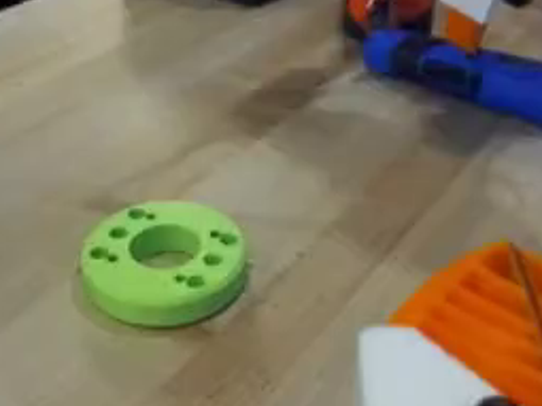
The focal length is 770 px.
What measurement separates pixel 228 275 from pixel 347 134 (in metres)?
0.199

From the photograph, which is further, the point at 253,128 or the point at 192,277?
the point at 253,128

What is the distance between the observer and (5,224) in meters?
0.471

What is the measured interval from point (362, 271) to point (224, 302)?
0.084 m

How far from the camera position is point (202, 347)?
389mm

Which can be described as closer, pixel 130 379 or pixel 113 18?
pixel 130 379

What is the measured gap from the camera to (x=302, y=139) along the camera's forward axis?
0.559m

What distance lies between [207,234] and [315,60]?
0.931 feet

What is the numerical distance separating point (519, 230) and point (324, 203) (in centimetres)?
12.4

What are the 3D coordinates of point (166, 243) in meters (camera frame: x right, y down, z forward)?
(-0.059, 0.023, 0.444)

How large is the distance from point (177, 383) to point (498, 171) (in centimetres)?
28.1

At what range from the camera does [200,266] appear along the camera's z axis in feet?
1.340

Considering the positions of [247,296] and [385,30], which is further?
[385,30]

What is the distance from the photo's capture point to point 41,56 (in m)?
0.656

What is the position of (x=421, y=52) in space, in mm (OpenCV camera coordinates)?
(119, -119, 610)

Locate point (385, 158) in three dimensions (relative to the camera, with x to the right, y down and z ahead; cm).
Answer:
(8.1, -3.1, 54.0)

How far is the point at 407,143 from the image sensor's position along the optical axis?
56.0 centimetres

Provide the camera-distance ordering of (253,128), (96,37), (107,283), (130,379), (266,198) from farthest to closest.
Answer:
1. (96,37)
2. (253,128)
3. (266,198)
4. (107,283)
5. (130,379)

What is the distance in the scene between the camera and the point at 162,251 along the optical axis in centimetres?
44.6

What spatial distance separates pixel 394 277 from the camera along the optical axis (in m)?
0.436

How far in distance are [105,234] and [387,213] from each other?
0.174 m

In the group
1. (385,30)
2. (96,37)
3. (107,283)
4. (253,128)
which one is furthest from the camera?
(96,37)

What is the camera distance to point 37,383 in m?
0.368
